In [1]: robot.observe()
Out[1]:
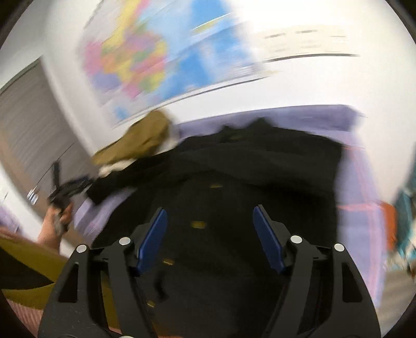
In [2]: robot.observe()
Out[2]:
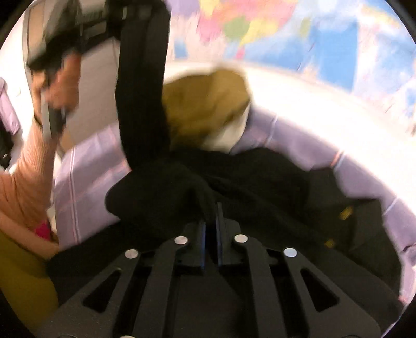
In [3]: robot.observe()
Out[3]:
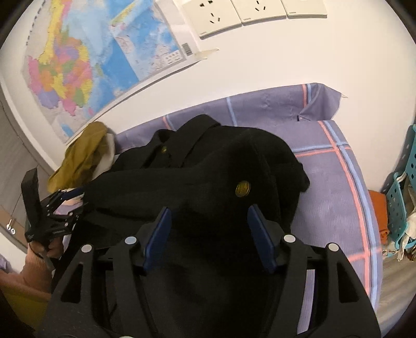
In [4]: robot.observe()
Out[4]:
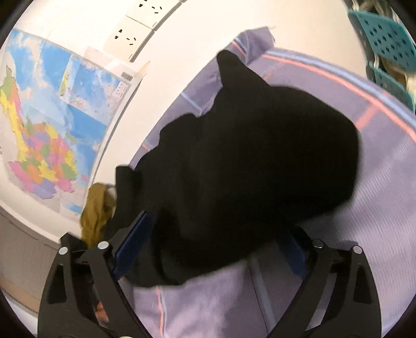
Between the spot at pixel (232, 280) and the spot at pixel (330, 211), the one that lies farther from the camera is the spot at pixel (232, 280).
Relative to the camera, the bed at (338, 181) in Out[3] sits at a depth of 6 inches.
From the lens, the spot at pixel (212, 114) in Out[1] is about 21 inches away.
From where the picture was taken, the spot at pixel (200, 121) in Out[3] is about 11 inches away.
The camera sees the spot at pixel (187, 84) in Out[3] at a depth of 12 inches.
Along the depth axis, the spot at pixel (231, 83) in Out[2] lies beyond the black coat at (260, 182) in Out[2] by 4 inches.
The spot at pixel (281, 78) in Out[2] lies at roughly 11 inches from the camera.
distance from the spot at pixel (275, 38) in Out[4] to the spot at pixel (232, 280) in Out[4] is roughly 16 inches
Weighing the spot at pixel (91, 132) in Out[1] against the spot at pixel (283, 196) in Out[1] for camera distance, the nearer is the spot at pixel (283, 196) in Out[1].
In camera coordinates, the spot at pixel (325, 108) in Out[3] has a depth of 9 inches.
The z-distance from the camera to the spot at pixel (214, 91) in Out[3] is 12 inches.
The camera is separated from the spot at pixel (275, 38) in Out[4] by 9 inches.
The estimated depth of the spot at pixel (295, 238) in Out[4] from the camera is 3 inches.
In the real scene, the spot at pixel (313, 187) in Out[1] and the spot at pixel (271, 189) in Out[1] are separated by 3 inches, point to point.
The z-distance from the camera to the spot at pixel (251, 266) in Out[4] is 4 inches.
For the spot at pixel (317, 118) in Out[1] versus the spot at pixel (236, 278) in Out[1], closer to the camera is the spot at pixel (236, 278) in Out[1].
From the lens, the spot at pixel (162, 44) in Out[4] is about 10 inches away.
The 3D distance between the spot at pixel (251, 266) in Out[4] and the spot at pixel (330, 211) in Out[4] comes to 3 inches.
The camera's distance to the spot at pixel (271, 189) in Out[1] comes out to 10 inches.
